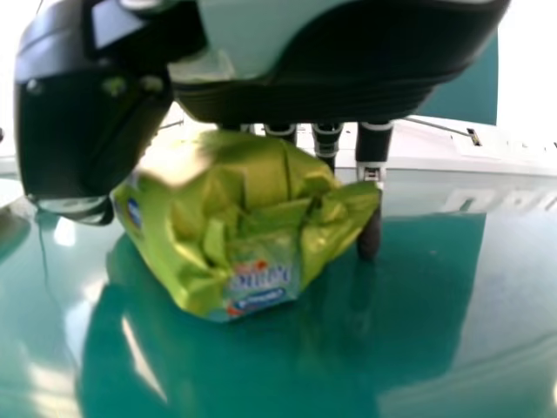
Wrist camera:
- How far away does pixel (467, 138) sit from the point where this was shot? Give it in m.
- 0.581 metres
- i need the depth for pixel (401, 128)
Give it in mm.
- 559 millimetres
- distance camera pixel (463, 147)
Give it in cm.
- 56.6 centimetres
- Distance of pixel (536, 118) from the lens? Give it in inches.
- 26.9 inches
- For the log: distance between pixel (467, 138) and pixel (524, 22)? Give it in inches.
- 16.0 inches
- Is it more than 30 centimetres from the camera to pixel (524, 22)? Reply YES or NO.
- YES
